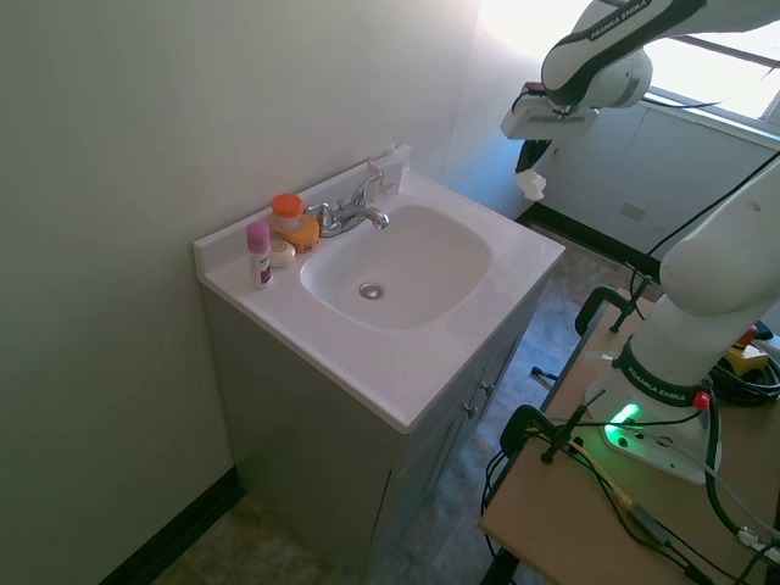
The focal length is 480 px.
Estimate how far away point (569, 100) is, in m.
0.75
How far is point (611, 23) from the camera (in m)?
0.66
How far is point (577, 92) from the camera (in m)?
0.73
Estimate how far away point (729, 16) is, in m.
0.57
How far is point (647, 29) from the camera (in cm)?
61.7
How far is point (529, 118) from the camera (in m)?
0.91
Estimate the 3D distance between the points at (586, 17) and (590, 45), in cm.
14.1
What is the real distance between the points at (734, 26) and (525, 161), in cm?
44.8
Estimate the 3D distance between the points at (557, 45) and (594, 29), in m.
0.07
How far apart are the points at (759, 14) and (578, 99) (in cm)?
23.6
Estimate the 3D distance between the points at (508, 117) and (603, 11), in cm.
21.7
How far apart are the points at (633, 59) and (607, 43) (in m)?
0.10
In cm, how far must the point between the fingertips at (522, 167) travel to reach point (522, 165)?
1.8
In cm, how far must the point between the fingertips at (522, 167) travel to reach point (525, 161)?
2.9
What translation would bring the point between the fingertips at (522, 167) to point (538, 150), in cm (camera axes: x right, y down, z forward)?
2.0, -2.3, -4.6
